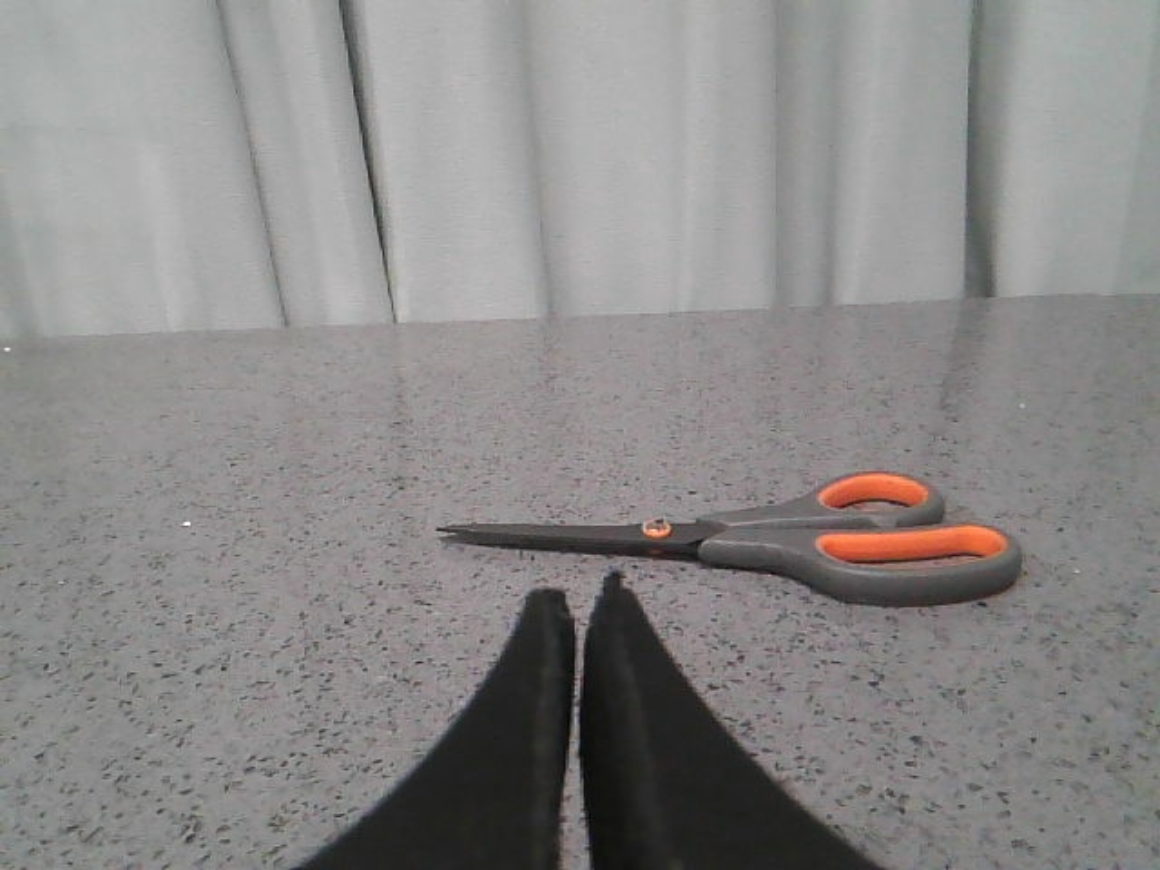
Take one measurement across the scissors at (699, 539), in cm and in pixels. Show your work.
Real size ≈ 19.8 cm
Opposite edges: (448, 539), (1010, 539)
Apparent size = 1010 - 448 = 562 px
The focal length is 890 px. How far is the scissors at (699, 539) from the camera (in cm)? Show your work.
Depth = focal length × real size / apparent size = 890 × 19.8 / 562 = 31.4 cm
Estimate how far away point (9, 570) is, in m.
0.325
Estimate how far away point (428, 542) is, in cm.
33.2
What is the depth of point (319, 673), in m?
0.264
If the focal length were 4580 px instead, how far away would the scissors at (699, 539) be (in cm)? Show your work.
Depth = focal length × real size / apparent size = 4580 × 19.8 / 562 = 161.4 cm
